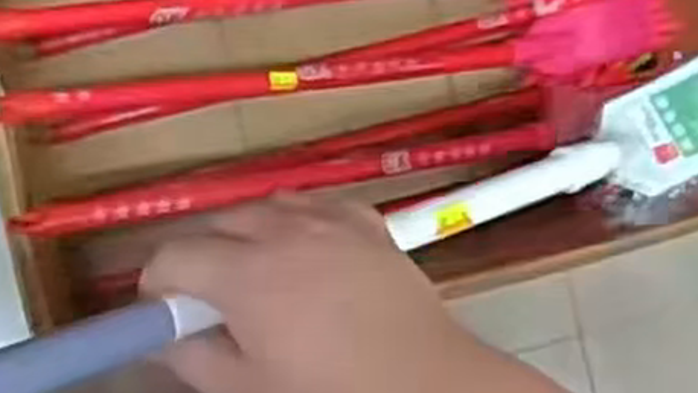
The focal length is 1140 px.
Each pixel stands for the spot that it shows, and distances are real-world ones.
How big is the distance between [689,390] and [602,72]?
2.892 feet

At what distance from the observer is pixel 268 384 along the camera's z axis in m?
0.41

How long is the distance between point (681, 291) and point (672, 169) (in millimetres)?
1059

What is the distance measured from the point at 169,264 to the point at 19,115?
0.30 metres

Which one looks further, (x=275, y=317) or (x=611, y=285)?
(x=611, y=285)

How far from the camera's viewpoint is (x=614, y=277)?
1.57 m

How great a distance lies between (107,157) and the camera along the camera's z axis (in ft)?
3.25

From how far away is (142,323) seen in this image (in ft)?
1.40

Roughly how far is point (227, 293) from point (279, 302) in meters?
0.02

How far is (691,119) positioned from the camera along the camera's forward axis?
0.66m

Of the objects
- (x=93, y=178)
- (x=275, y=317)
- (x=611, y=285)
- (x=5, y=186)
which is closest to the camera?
(x=275, y=317)

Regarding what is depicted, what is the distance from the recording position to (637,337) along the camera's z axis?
1.62 m

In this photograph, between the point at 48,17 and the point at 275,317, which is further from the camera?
the point at 48,17

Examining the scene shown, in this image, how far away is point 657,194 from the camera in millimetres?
642

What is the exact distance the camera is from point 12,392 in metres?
0.39

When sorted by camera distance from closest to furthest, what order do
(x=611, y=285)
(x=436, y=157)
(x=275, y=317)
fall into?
(x=275, y=317) → (x=436, y=157) → (x=611, y=285)

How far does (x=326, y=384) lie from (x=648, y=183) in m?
0.30

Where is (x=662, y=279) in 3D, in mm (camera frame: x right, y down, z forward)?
(431, 117, 1623)

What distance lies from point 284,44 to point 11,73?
0.778 feet

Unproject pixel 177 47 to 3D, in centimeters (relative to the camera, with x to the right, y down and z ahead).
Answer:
(-14.5, -12.6, 96.2)

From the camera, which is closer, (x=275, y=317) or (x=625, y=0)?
(x=275, y=317)

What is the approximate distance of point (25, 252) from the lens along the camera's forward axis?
688 mm

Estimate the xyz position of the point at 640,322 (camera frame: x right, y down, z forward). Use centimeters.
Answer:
(40.1, 17.5, 161.6)
